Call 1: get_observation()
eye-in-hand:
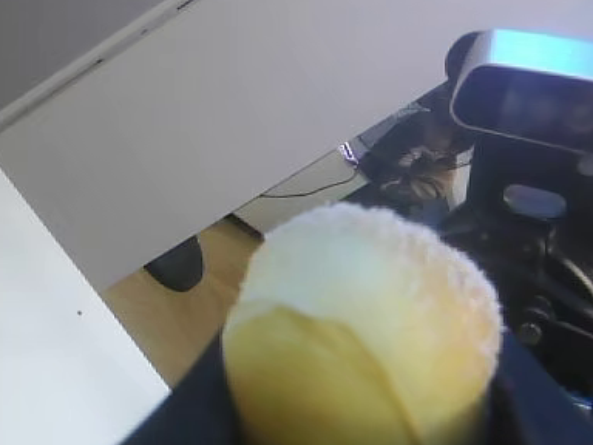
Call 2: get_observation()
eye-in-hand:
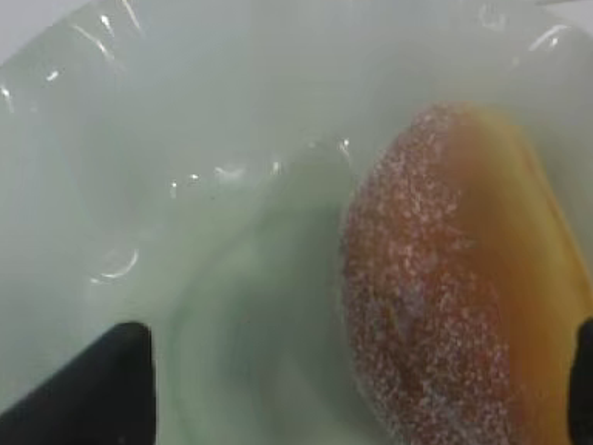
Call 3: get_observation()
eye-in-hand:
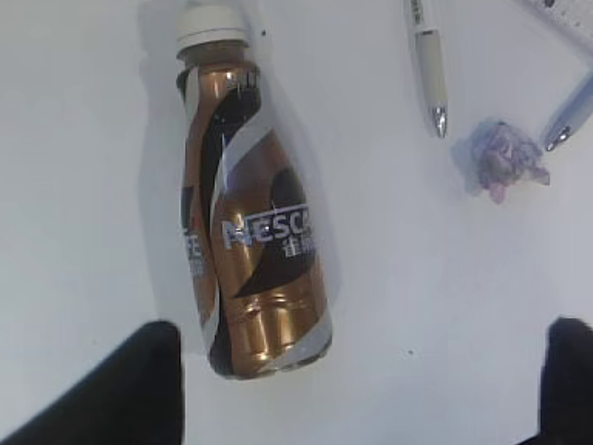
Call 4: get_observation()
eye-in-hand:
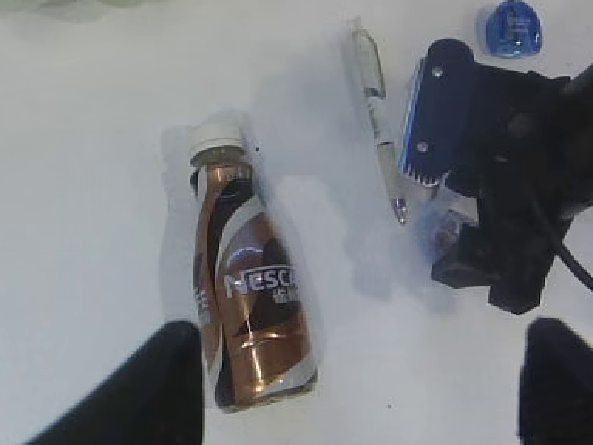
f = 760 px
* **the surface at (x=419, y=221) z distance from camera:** 0.50 metres
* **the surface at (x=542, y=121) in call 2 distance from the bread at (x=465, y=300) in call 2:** 0.08 metres
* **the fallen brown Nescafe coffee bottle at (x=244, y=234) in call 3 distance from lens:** 0.32 metres
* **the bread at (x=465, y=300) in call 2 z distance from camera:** 0.17 metres
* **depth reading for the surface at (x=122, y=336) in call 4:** 0.46 metres
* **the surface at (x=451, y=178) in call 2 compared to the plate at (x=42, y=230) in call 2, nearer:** The surface at (x=451, y=178) in call 2
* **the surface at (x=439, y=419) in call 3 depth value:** 0.40 metres
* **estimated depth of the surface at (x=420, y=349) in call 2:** 0.17 metres
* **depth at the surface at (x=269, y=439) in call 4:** 0.46 metres
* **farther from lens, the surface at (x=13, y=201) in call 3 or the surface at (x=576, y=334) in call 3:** The surface at (x=13, y=201) in call 3
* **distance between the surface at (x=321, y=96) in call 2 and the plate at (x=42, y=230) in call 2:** 0.09 metres
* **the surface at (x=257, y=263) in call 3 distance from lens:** 0.33 metres
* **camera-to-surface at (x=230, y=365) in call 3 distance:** 0.33 metres
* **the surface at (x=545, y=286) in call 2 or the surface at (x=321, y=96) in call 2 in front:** The surface at (x=545, y=286) in call 2
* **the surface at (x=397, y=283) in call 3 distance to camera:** 0.39 metres
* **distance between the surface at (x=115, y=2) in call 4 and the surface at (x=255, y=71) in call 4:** 0.10 metres
